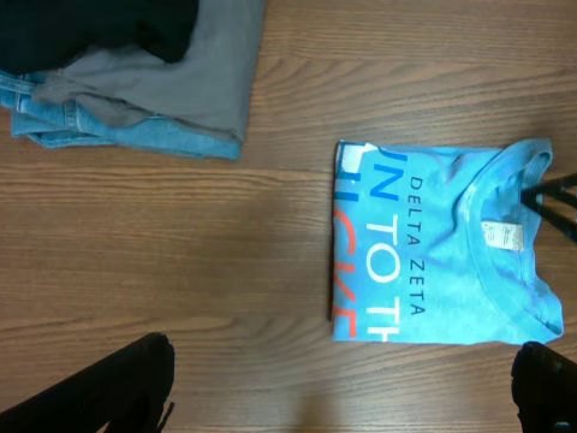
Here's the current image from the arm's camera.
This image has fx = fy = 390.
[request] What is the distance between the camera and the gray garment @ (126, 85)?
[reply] About 34.5 centimeters
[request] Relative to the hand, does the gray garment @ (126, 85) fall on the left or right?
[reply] Left
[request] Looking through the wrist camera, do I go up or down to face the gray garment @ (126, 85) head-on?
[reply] Up
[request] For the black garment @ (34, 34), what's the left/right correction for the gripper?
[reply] Left 24.5 centimeters
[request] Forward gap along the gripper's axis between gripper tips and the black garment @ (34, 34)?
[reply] About 26.4 centimeters
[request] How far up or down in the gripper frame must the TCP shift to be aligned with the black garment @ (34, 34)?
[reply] Up 6.8 centimeters
